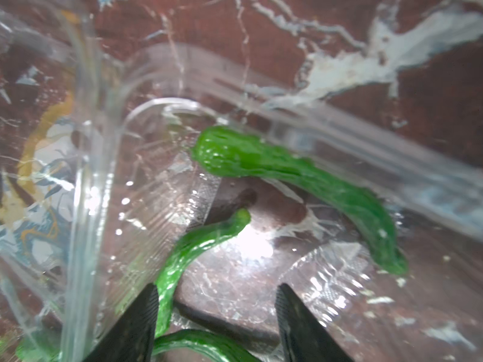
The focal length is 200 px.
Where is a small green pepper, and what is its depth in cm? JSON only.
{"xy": [231, 154], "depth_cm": 9.4}
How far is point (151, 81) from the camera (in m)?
0.097
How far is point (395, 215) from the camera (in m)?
0.093
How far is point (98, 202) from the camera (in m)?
0.128
